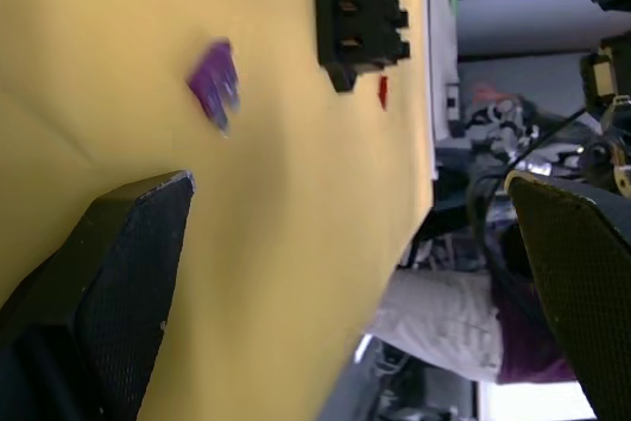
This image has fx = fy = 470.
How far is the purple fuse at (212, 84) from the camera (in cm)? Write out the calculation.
Physical span ≈ 2.0 cm
Endpoints: (205, 49), (223, 132)
Span in pixels = sqrt((223 - 205)^2 + (132 - 49)^2) = 85 px
Distance = focal length * physical span / span in pixels = 470 * 2.0 / 85 = 11.1 cm
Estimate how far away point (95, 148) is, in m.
0.083
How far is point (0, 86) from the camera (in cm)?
6.8
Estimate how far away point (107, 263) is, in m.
0.062
